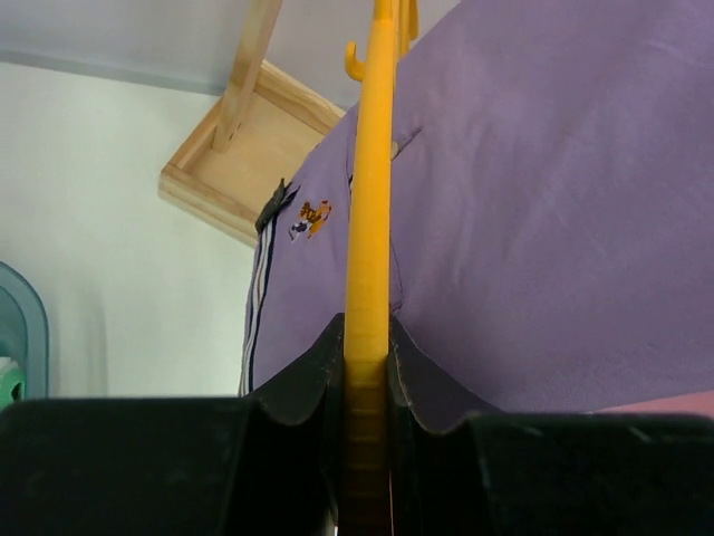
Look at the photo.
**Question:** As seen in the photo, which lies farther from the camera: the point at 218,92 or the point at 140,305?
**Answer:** the point at 218,92

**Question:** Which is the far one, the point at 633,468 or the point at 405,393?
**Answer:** the point at 405,393

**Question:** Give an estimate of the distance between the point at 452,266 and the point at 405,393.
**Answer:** 7.1 cm

